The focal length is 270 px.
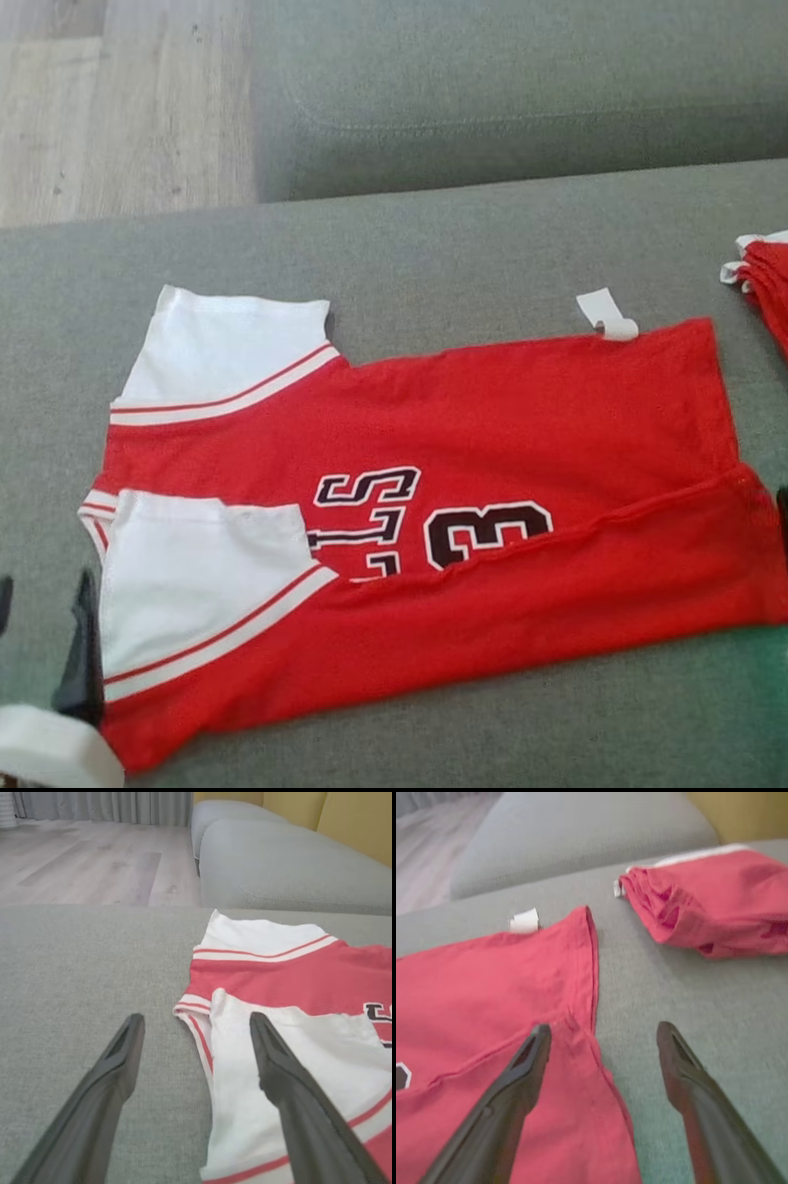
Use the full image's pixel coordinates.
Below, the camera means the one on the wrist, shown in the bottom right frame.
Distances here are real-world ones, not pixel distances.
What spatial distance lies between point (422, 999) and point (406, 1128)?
102 millimetres

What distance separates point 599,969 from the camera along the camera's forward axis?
0.219 m

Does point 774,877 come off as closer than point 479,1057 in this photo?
No

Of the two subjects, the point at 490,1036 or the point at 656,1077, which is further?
the point at 490,1036

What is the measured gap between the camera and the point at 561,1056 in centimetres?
16.2

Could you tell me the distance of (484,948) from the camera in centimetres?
25.5

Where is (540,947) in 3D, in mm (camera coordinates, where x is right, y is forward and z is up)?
(-46, 242, 36)

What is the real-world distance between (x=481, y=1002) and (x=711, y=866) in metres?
0.233

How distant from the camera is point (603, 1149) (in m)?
0.129

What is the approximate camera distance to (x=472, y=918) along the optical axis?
12.58 inches

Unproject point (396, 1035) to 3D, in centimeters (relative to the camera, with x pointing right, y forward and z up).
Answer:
(-14.8, 20.2, -3.6)

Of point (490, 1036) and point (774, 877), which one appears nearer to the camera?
point (490, 1036)

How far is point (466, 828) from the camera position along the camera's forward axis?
210.8cm

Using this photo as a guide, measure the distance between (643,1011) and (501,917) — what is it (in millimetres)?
204

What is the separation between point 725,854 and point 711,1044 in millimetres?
220

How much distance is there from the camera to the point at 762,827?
45.4cm

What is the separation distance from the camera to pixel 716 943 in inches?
7.35

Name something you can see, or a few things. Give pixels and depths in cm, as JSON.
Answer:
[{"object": "garment", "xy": [441, 1009], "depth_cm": 20.3}]
